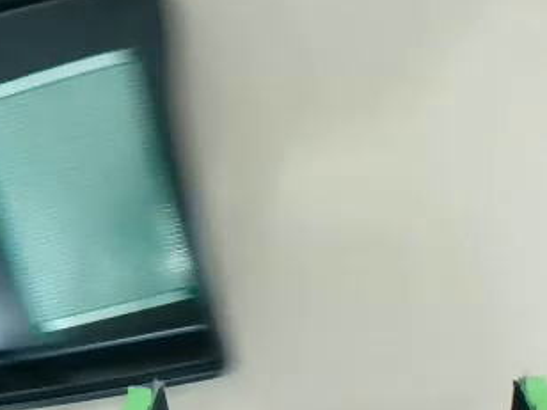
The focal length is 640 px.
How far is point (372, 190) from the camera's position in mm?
299

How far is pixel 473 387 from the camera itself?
33.8 cm

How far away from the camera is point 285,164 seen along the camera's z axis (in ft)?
0.957

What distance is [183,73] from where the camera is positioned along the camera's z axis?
0.275 m

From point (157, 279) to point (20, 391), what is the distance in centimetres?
8.8

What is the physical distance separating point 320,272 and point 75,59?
0.152 metres

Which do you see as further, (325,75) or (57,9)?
(325,75)

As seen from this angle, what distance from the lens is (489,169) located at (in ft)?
0.992

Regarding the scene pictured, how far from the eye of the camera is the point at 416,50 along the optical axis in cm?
28.2

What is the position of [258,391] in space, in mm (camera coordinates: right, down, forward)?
(-9, 97, 324)

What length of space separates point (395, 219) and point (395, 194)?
13 millimetres

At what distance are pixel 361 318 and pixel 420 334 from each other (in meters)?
0.034

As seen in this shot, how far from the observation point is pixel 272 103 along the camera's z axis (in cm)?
28.3

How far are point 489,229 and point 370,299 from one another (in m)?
0.070

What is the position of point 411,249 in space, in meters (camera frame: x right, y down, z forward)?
(0.068, 0.022, 0.310)

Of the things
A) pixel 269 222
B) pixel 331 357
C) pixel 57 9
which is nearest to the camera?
pixel 57 9

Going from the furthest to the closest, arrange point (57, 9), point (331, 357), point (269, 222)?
point (331, 357) → point (269, 222) → point (57, 9)

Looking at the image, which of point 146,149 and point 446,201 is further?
point 446,201

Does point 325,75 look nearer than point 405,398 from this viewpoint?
Yes

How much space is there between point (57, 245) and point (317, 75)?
143 millimetres

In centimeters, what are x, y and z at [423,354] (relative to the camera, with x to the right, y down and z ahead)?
(7.9, 8.0, 32.8)

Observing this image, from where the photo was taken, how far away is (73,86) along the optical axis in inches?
10.55

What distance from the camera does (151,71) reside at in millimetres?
269
